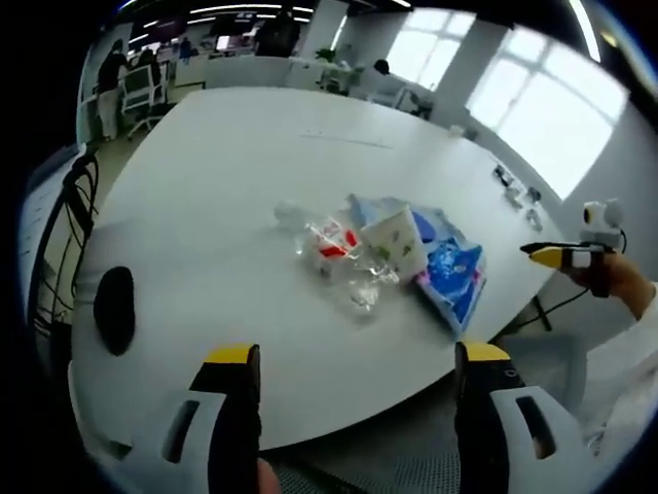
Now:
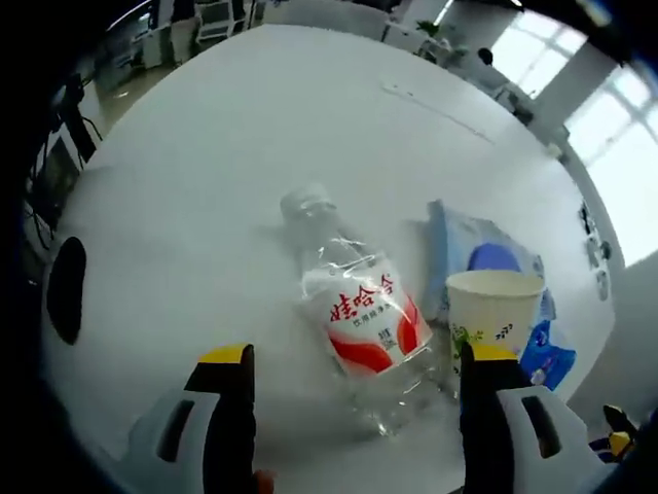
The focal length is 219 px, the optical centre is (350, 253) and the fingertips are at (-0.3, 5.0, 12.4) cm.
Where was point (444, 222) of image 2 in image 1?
[359, 206]
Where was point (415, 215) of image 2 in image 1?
[342, 207]
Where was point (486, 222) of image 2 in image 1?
[388, 199]
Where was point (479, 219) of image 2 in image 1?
[383, 198]
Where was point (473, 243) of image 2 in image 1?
[382, 213]
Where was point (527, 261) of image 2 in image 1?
[430, 214]
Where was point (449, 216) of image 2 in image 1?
[361, 201]
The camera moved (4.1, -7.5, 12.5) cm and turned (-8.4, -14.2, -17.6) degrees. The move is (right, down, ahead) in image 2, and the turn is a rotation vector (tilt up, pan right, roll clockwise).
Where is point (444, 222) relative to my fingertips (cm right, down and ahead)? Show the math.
In image 1: (359, 206)
Lens distortion: small
Without the rotation = (359, 206) rotated by (8.4, 14.2, 17.6) degrees = (437, 182)
Disparity in y = 182 - 222 = -40 px
Pixels from centre = 182 - 253 = -71 px
Depth = (focal length · move down - pixels from centre · move ahead) / disparity = (219 · (-7.5) - (-71) · 12.5) / (-40) = (-1642.5 - (-887.5)) / (-40) = -755 / (-40) = 18.9 cm
Right of the camera ≈ 8.7 cm
Down from the camera ≈ -2.8 cm
From the fingertips = (right, down, depth) - fingertips = (8.7, -2.8, 18.9) - (-0.3, 5.0, 12.4) = (9.0, -7.8, 6.5) cm
Between the fingers? no
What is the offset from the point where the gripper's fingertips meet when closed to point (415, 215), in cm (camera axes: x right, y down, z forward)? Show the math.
In image 1: (342, 207)
Lens distortion: small
Without the rotation = (342, 207) rotated by (8.4, 14.2, 17.6) degrees = (418, 179)
Disparity in y = 179 - 215 = -36 px
Pixels from centre = 179 - 253 = -74 px
Depth = (focal length · move down - pixels from centre · move ahead) / disparity = (219 · (-7.5) - (-74) · 12.5) / (-36) = (-1642.5 - (-925)) / (-36) = -717.5 / (-36) = 19.9 cm
Right of the camera ≈ 6.2 cm
Down from the camera ≈ -3.6 cm
From the fingertips = (right, down, depth) - fingertips = (6.2, -3.6, 19.9) - (-0.3, 5.0, 12.4) = (6.5, -8.6, 7.5) cm
Between the fingers? no
